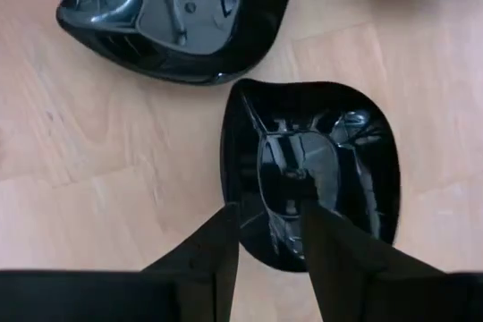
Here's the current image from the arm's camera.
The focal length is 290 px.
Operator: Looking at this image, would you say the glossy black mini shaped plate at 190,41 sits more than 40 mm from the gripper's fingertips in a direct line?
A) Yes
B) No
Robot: A
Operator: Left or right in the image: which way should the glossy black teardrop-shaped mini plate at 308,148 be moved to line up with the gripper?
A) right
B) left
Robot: B
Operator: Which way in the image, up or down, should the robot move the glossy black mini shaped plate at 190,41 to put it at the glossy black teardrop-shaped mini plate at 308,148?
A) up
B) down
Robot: B
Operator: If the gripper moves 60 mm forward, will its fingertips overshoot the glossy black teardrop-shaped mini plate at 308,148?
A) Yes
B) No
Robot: A
